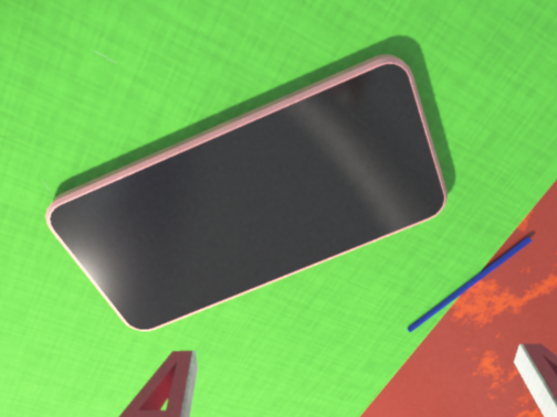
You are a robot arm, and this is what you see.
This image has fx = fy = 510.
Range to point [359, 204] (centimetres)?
21.5 centimetres.
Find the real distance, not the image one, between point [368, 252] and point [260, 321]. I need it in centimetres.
6.4 centimetres.
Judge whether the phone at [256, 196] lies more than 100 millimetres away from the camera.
Yep.
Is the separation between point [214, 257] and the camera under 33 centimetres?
Yep.
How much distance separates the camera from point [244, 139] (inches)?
7.8 inches.
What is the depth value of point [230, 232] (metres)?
0.217 metres.
